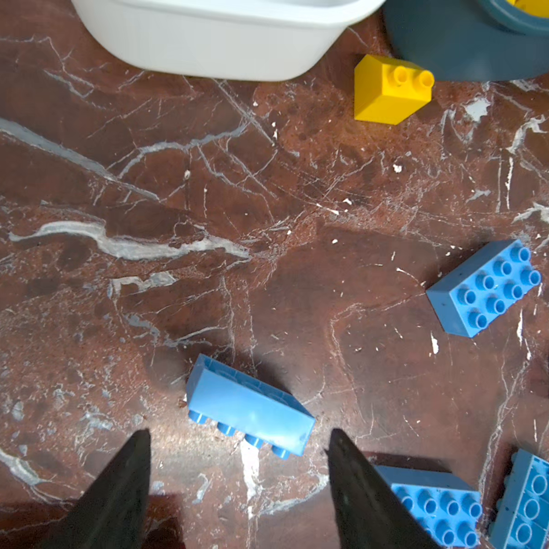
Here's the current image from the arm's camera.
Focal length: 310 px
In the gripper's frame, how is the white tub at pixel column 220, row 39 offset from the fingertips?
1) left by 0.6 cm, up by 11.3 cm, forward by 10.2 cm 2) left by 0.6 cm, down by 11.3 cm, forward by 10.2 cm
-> 1
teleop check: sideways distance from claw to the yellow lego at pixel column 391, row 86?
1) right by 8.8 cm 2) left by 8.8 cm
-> 1
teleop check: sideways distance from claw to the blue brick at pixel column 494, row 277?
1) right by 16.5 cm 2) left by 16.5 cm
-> 1
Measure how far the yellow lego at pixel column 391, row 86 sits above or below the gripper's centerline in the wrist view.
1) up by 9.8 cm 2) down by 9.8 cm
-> 1
